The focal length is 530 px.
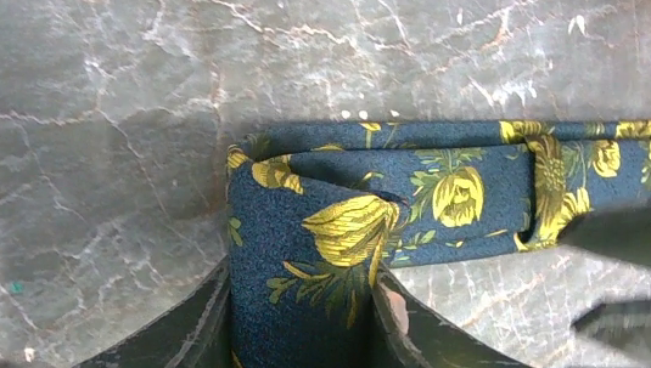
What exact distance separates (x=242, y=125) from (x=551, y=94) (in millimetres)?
147

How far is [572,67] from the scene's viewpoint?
0.783ft

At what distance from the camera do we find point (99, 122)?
0.134m

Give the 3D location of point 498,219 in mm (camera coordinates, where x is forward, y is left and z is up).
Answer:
(203, -66, -14)

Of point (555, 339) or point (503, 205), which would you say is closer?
point (503, 205)

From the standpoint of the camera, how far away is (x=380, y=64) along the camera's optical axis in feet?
0.592

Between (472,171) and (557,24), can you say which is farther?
(557,24)

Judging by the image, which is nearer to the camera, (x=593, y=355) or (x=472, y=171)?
(x=472, y=171)

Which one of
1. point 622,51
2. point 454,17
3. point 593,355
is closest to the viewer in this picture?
point 454,17

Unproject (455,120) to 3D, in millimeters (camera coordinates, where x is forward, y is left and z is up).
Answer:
(203, -49, 24)

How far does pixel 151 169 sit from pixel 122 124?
0.56 inches

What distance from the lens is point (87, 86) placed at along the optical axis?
0.431 feet

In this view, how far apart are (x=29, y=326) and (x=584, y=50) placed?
24.2 centimetres

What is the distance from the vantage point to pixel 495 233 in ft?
0.671

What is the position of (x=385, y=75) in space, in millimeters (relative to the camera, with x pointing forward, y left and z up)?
(182, -20, 37)

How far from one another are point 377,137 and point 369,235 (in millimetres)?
81

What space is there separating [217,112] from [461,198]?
95 millimetres

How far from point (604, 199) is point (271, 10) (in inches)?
6.49

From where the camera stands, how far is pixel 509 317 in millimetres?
240

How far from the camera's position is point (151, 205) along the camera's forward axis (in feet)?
0.474

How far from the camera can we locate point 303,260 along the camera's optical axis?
0.327ft

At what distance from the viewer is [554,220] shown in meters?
0.214

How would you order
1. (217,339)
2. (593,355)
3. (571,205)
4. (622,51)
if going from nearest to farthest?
(217,339) → (571,205) → (622,51) → (593,355)
